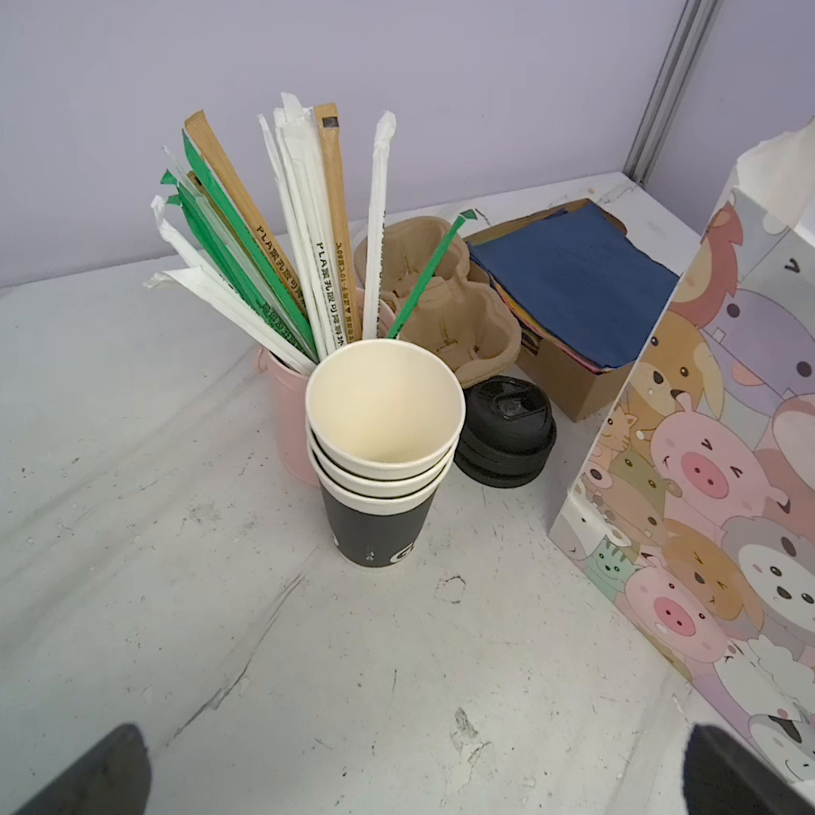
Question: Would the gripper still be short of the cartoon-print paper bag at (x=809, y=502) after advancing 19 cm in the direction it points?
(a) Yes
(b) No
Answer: b

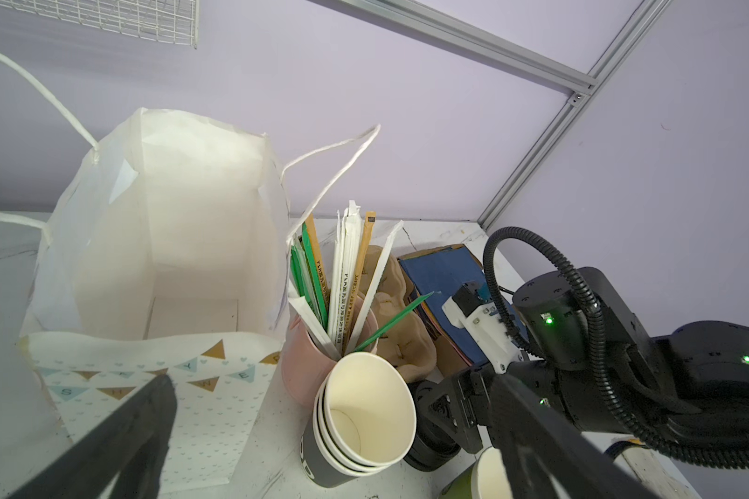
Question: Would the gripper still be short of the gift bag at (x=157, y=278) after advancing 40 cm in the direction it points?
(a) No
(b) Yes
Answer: a

